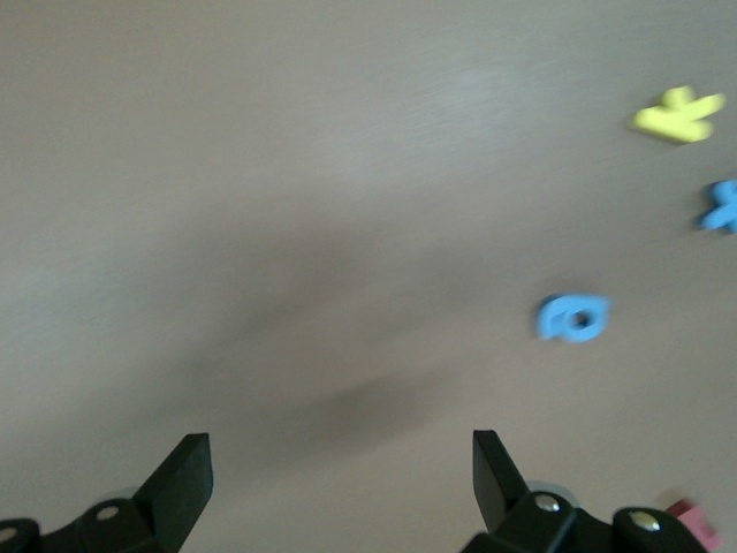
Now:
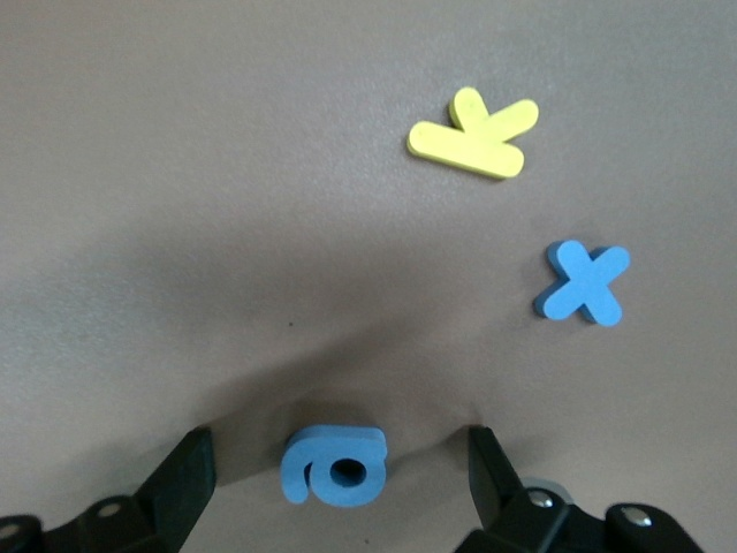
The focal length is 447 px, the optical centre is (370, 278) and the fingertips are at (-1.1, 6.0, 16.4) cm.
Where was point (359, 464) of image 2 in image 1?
[588, 315]
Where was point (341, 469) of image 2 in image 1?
[576, 318]
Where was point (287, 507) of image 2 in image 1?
[538, 343]
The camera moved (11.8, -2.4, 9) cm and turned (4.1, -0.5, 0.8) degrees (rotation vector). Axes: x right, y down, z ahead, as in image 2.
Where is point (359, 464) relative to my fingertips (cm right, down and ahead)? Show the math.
Match in image 1: (588, 315)
Lens distortion: small
Without the rotation = (588, 315) rotated by (-4.1, 0.5, -0.8) degrees = (595, 345)
Parallax in x = 595 - 359 = 236 px
Pixels from centre = 595 - 370 = 225 px
Depth = (focal length * move right - pixels from centre * move ahead) / parallax = (447 * 11.8 - 225 * 9) / 236 = (5274.6 - 2025) / 236 = 3249.6 / 236 = 13.8 cm
Right of the camera = (x - centre x) * depth / focal length = (359 - 370) * 13.8 / 447 = -0.3 cm
Down from the camera = (y - centre y) * depth / focal length = (464 - 278) * 13.8 / 447 = 5.7 cm
From the fingertips = (right, down, depth) - fingertips = (-0.3, 5.7, 13.8) - (-1.1, 6.0, 16.4) = (0.8, -0.3, -2.6) cm
Between the fingers? maybe
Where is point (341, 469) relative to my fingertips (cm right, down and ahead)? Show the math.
Match in image 1: (576, 318)
Lens distortion: small
Without the rotation = (576, 318) rotated by (-4.1, 0.5, -0.8) degrees = (583, 348)
Parallax in x = 583 - 341 = 242 px
Pixels from centre = 583 - 370 = 213 px
Depth = (focal length * move right - pixels from centre * move ahead) / parallax = (447 * 11.8 - 213 * 9) / 242 = (5274.6 - 1917) / 242 = 3357.6 / 242 = 13.9 cm
Right of the camera = (x - centre x) * depth / focal length = (341 - 370) * 13.9 / 447 = -0.9 cm
Down from the camera = (y - centre y) * depth / focal length = (469 - 278) * 13.9 / 447 = 5.9 cm
From the fingertips = (right, down, depth) - fingertips = (-0.9, 5.9, 13.9) - (-1.1, 6.0, 16.4) = (0.2, -0.1, -2.5) cm
Between the fingers? maybe
